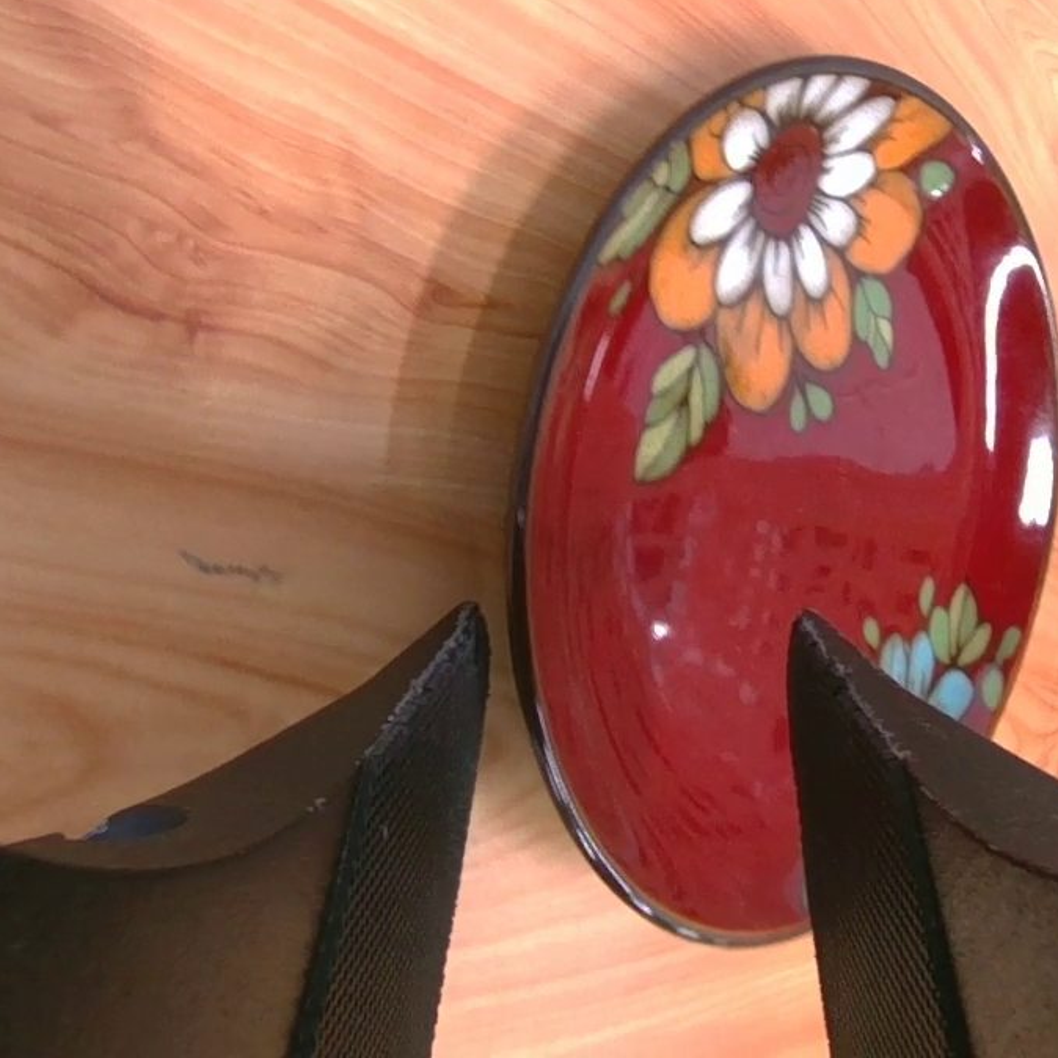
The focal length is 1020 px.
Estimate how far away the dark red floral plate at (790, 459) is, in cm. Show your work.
True span: about 15.1 cm
Edge pixels: (688, 934), (881, 67)
Apparent span = sqrt((881 - 688)^2 + (934 - 67)^2) = 888 px
Distance = focal length * true span / apparent span = 1020 * 15.1 / 888 = 17.3 cm
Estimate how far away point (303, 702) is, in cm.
13.8
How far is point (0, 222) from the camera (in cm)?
10.8
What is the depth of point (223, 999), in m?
0.06
